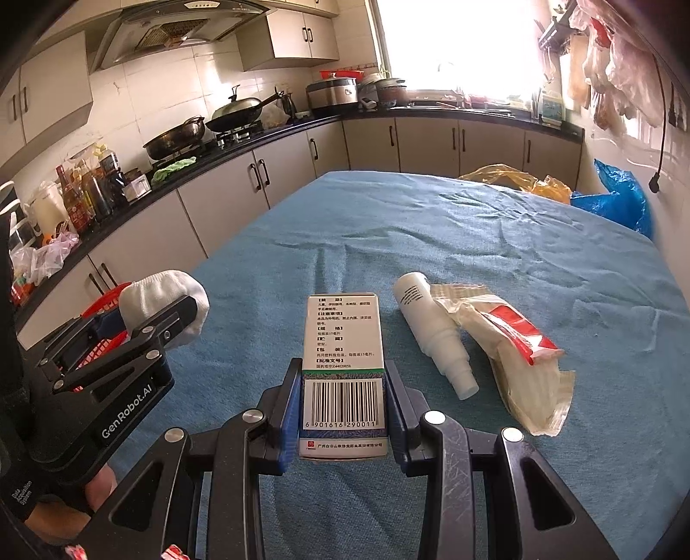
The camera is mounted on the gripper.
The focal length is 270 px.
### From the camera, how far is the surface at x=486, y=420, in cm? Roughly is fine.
Depth: 13 centimeters.

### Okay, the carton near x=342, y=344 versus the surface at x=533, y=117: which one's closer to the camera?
the carton near x=342, y=344

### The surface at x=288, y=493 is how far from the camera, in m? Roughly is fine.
About 0.12 meters.

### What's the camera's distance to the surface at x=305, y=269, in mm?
269 millimeters.

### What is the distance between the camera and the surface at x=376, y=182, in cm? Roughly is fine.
The depth is 43 centimeters.

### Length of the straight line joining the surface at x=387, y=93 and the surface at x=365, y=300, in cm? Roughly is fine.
Estimated: 190 centimeters.

